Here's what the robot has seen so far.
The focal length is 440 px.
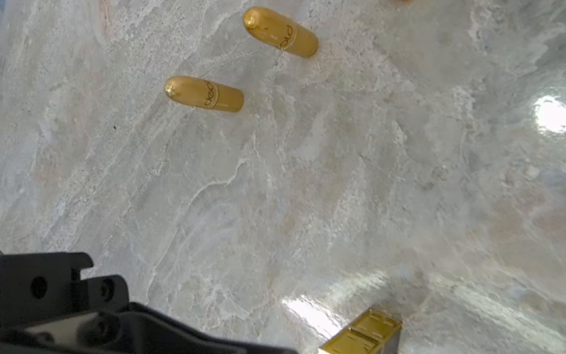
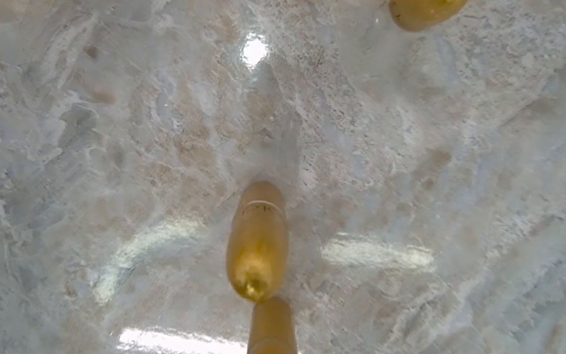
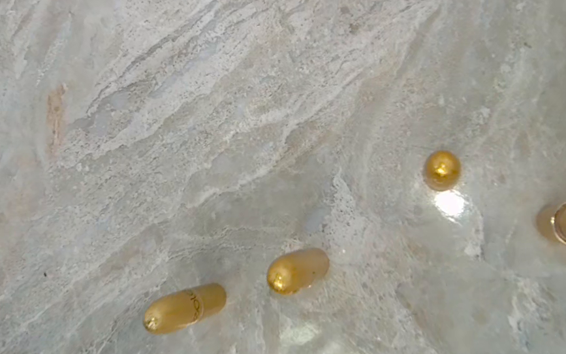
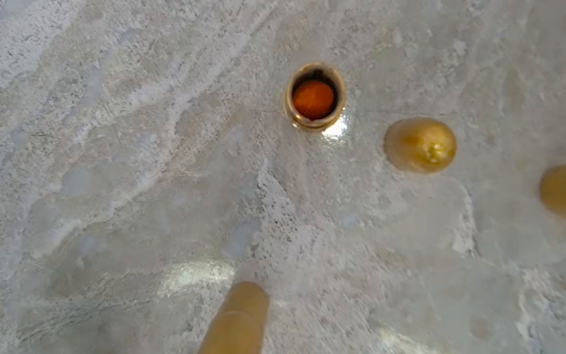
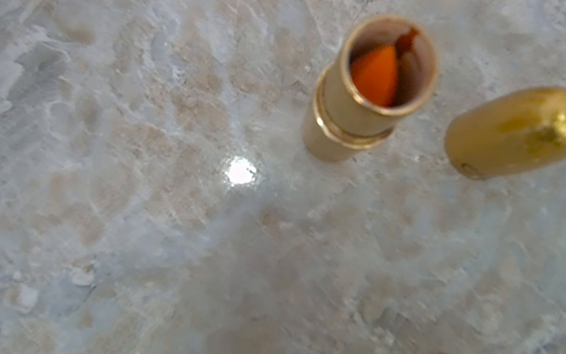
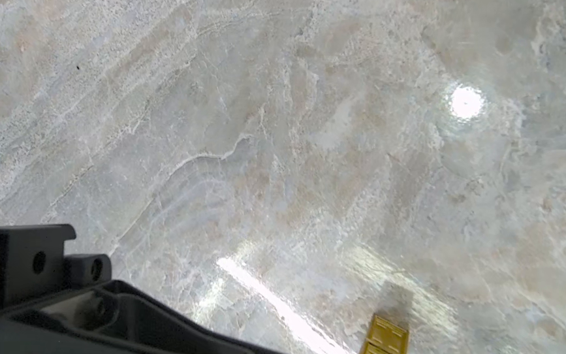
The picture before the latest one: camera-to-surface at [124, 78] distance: 12.9 cm.
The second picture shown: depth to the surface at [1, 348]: 19.9 cm.
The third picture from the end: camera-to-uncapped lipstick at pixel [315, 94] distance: 12.4 cm.
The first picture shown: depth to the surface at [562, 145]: 23.9 cm.
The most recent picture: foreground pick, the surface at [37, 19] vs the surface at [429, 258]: The surface at [429, 258].
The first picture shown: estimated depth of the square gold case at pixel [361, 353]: 23.6 cm.
